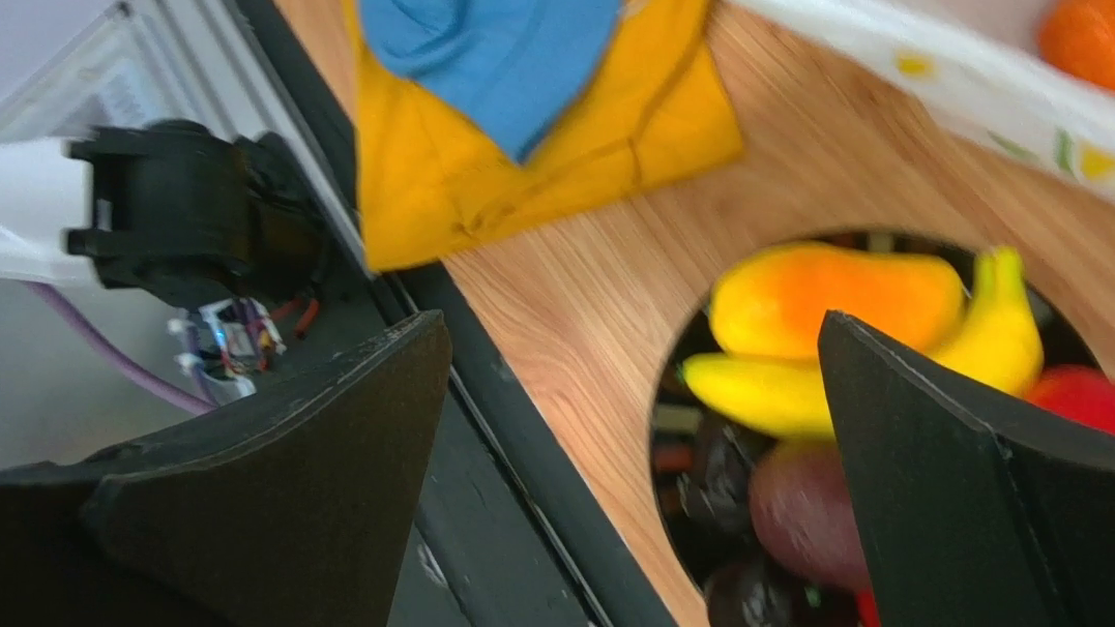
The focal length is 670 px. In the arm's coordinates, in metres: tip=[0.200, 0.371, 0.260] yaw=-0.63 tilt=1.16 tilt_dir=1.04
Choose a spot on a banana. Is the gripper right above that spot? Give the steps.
Banana: pixel (769, 392)
Where the gripper would land: (723, 381)
Offset right in the image ≈ 0.021 m
Offset up in the image ≈ -0.006 m
Image right, in the arm's axes = (cos(yaw), sin(yaw)) = (cos(-0.63), sin(-0.63)) = (0.808, -0.589)
Image up, in the arm's axes = (-sin(yaw), cos(yaw)) = (0.589, 0.808)
Move = offset right × image right + offset up × image up = 0.021 × (0.808, -0.589) + (-0.006) × (0.589, 0.808) = (0.013, -0.017) m
Goal = tip + move = (0.200, 0.371) + (0.013, -0.017) = (0.213, 0.354) m
Distance to move = √(0.013² + (-0.017)²) = 0.021 m
Lined up (within 0.02 m)? 0.021 ≥ 0.02, so no
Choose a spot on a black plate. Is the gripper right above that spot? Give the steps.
Black plate: pixel (719, 519)
Where the gripper would land: (723, 381)
Offset right in the image ≈ -0.007 m
Offset up in the image ≈ -0.062 m
Image right, in the arm's axes = (cos(yaw), sin(yaw)) = (cos(-0.63), sin(-0.63)) = (0.808, -0.589)
Image up, in the arm's axes = (-sin(yaw), cos(yaw)) = (0.589, 0.808)
Move = offset right × image right + offset up × image up = -0.007 × (0.808, -0.589) + (-0.062) × (0.589, 0.808) = (-0.042, -0.046) m
Goal = tip + move = (0.200, 0.371) + (-0.042, -0.046) = (0.158, 0.325) m
Distance to move = √((-0.042)² + (-0.046)²) = 0.062 m
Lined up (within 0.02 m)? 0.062 ≥ 0.02, so no
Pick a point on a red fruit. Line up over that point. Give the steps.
Red fruit: pixel (1073, 392)
Where the gripper would land: (723, 381)
Offset right in the image ≈ 0.140 m
Offset up in the image ≈ -0.009 m
Image right, in the arm's axes = (cos(yaw), sin(yaw)) = (cos(-0.63), sin(-0.63)) = (0.808, -0.589)
Image up, in the arm's axes = (-sin(yaw), cos(yaw)) = (0.589, 0.808)
Move = offset right × image right + offset up × image up = 0.140 × (0.808, -0.589) + (-0.009) × (0.589, 0.808) = (0.108, -0.090) m
Goal = tip + move = (0.200, 0.371) + (0.108, -0.090) = (0.308, 0.281) m
Distance to move = √(0.108² + (-0.090)²) = 0.141 m
Lined up to begin with (within 0.02 m)? 0.141 ≥ 0.02, so no
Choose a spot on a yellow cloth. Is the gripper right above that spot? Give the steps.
Yellow cloth: pixel (645, 131)
Where the gripper would land: (723, 381)
Offset right in the image ≈ -0.048 m
Offset up in the image ≈ 0.156 m
Image right, in the arm's axes = (cos(yaw), sin(yaw)) = (cos(-0.63), sin(-0.63)) = (0.808, -0.589)
Image up, in the arm's axes = (-sin(yaw), cos(yaw)) = (0.589, 0.808)
Move = offset right × image right + offset up × image up = -0.048 × (0.808, -0.589) + 0.156 × (0.589, 0.808) = (0.053, 0.154) m
Goal = tip + move = (0.200, 0.371) + (0.053, 0.154) = (0.253, 0.525) m
Distance to move = √(0.053² + 0.154²) = 0.163 m
Lined up (within 0.02 m)? 0.163 ≥ 0.02, so no
